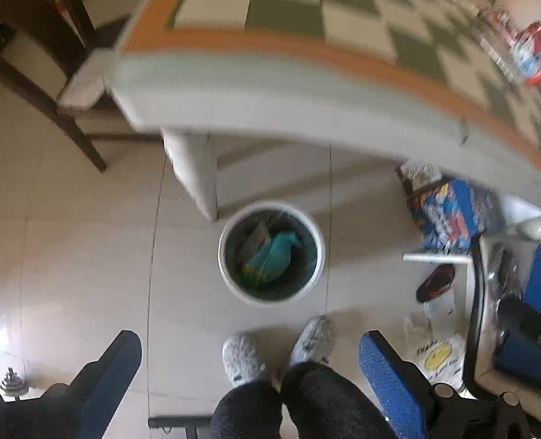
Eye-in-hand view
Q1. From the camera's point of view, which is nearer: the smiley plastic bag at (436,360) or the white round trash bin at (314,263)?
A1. the white round trash bin

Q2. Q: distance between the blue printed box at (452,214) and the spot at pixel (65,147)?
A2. 1447 millimetres

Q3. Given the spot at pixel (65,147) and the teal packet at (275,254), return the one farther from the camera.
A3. the spot at pixel (65,147)

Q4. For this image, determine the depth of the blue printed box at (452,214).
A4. 780 millimetres

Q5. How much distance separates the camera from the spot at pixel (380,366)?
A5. 91 millimetres

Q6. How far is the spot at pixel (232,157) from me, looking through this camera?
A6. 933 millimetres

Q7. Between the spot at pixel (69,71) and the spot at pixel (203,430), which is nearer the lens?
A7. the spot at pixel (69,71)

